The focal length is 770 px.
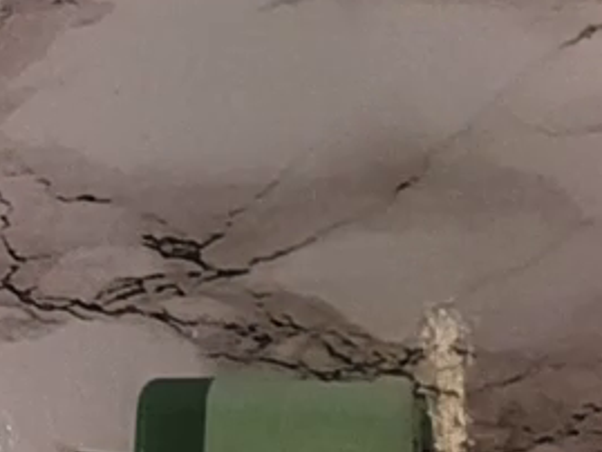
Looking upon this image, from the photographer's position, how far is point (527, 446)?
5.13 inches

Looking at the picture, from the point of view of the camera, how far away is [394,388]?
11.6 cm

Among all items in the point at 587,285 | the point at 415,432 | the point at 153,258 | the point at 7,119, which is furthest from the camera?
the point at 7,119

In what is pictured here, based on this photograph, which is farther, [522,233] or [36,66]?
[36,66]

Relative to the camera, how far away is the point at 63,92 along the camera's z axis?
183 mm

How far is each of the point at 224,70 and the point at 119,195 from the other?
3.7 cm

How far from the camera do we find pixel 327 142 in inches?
6.32

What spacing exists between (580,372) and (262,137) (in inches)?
3.20

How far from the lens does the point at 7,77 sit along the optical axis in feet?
0.622

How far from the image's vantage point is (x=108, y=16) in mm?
188

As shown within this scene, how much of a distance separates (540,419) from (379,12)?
0.312 ft

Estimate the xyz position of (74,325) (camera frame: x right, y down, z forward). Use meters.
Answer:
(-0.048, 0.021, 0.160)

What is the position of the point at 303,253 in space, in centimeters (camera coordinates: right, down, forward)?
(0.0, 0.6, 15.3)

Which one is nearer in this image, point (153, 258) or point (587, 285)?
point (587, 285)

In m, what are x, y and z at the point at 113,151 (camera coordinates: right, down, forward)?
(-0.043, -0.017, 0.173)

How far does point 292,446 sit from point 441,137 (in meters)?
0.072

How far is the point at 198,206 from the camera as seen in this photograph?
0.163 meters

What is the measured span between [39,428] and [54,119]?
7.3 cm

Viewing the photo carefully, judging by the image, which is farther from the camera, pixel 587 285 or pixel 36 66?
pixel 36 66

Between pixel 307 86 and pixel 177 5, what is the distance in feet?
0.142

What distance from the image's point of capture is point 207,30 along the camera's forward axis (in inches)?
7.05

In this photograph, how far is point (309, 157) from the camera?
0.527 feet

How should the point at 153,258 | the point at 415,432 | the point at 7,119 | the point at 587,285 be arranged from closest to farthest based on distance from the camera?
the point at 415,432 < the point at 587,285 < the point at 153,258 < the point at 7,119
